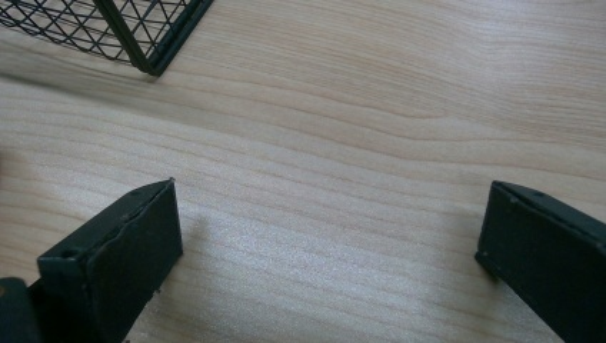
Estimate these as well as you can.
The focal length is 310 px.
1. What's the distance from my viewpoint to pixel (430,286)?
Close to 91 mm.
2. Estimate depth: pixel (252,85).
Pixel (252,85) sits about 125 mm away.
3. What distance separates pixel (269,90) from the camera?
Estimated at 123 mm.
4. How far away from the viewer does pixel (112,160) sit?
110 mm or so.
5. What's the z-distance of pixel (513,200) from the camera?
Looks like 74 mm.
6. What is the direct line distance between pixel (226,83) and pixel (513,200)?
Approximately 105 mm.
